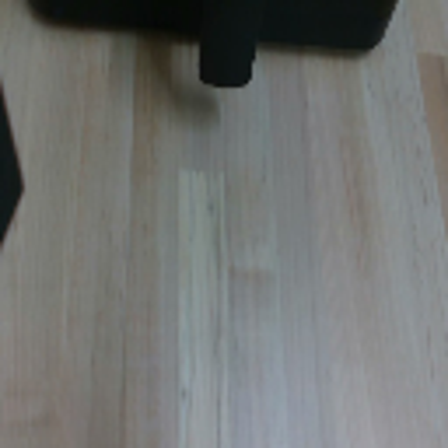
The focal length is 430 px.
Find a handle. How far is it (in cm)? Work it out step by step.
Position in the image: (229, 57)
Edges: (200, 40), (253, 45)
Apparent size = √((253 − 200)² + (45 − 40)²) = 53 px
Actual size ≈ 3.2 cm
Distance = focal length × actual size / apparent size = 430 × 3.2 / 53 = 26.0 cm
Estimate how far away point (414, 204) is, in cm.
32.0
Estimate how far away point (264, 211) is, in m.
0.301
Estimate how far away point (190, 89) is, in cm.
32.3
